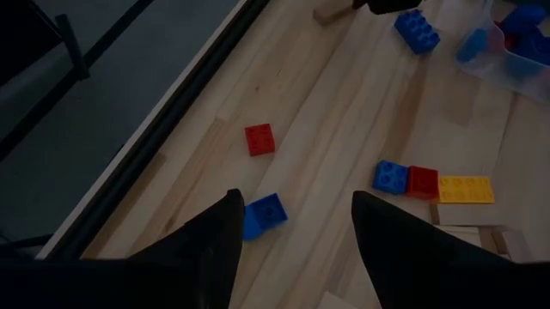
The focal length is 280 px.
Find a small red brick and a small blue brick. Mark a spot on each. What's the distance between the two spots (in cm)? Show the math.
Small red brick: pixel (260, 140), depth ≈ 33.5 cm
Small blue brick: pixel (264, 214), depth ≈ 29.5 cm
Offset across the image ≈ 8.1 cm
Depth offset = 33.5 - 29.5 = 4.0 cm
Total distance = sqrt(offset across the image^2 + depth offset^2) = sqrt(8.1^2 + 4.0^2) = 9.0 cm
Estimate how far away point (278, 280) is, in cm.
30.0
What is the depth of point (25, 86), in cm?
133.6
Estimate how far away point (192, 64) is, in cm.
37.4
